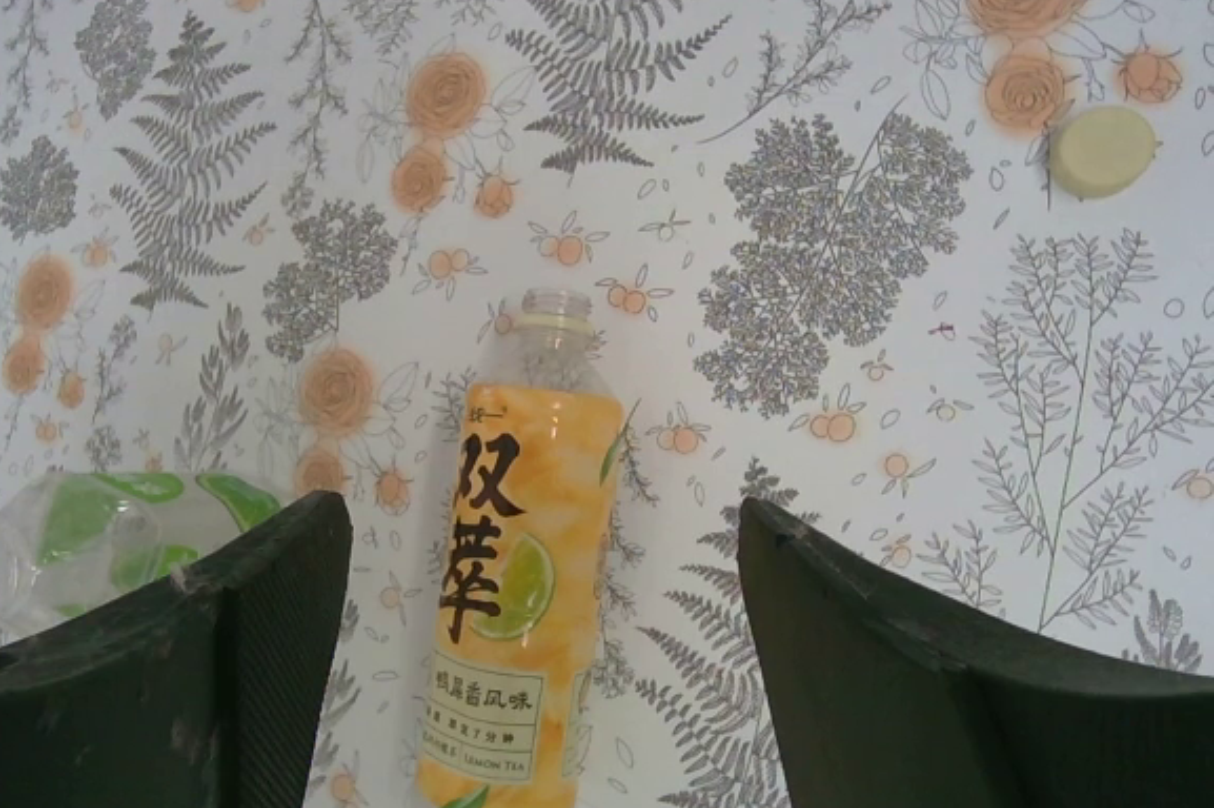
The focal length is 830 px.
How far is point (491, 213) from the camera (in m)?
0.369
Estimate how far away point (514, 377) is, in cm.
35.9
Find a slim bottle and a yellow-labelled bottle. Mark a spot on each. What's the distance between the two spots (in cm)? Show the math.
Slim bottle: at (85, 537), depth: about 27.6 cm
Yellow-labelled bottle: at (506, 737), depth: about 28.8 cm
Offset in the image plane: about 15.9 cm
Depth offset = 28.8 - 27.6 = 1.2 cm
Total distance = sqrt(offset in the image plane^2 + depth offset^2) = sqrt(15.9^2 + 1.2^2) = 15.9 cm
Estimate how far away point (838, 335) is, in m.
0.320
